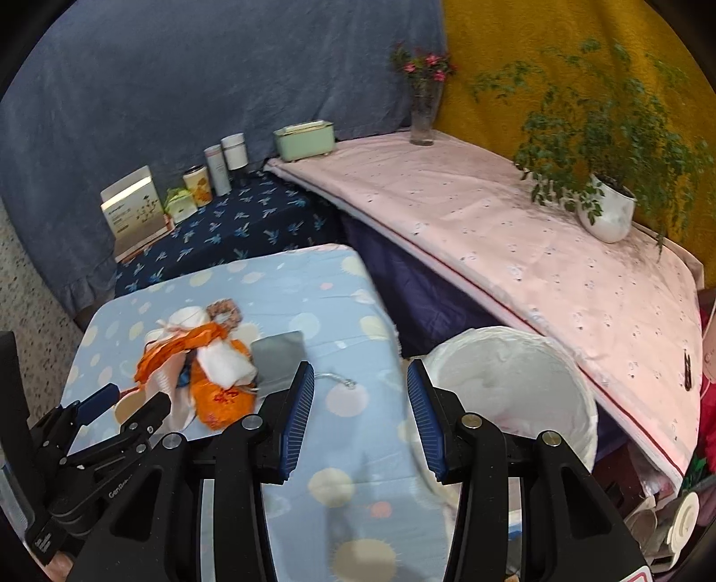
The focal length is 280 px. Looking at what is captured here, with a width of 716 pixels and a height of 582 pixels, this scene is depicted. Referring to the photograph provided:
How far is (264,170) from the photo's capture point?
93.7cm

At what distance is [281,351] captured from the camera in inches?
13.86

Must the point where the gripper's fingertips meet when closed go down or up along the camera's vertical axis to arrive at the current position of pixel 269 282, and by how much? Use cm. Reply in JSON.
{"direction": "up", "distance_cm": 6.9}

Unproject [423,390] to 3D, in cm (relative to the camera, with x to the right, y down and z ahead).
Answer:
(2.4, 3.3, 9.9)

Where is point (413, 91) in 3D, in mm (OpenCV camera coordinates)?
(206, -802, 825)

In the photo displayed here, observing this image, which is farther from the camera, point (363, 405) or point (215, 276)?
point (215, 276)

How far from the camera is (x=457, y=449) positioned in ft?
0.228

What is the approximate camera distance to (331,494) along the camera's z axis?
0.232 metres

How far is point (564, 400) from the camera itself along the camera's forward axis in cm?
29.4

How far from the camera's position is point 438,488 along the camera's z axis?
21.4 cm

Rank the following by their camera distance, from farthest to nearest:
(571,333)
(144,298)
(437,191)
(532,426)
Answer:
(437,191) → (144,298) → (532,426) → (571,333)

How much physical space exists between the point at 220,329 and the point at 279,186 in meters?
0.710

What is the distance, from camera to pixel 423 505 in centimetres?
21.7

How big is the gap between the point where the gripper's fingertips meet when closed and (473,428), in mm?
65

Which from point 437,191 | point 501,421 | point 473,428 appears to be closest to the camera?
point 473,428

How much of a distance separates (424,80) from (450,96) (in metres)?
0.161

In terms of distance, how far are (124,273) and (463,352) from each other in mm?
873

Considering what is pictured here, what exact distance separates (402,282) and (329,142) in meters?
0.538

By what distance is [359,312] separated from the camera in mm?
405

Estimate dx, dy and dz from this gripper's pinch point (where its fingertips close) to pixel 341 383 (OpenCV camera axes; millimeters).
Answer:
(-24, 63, 197)

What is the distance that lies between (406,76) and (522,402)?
121.6 cm

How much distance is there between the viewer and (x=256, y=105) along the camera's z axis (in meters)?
0.754

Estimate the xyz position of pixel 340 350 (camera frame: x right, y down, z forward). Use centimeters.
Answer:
(-2.5, 6.5, 36.0)

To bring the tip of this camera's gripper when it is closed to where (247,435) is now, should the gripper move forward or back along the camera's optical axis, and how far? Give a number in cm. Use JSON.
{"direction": "back", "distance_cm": 5.9}

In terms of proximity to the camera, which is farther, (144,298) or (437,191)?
(437,191)

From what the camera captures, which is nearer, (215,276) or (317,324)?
(317,324)

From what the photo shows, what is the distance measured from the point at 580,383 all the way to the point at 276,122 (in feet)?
3.719
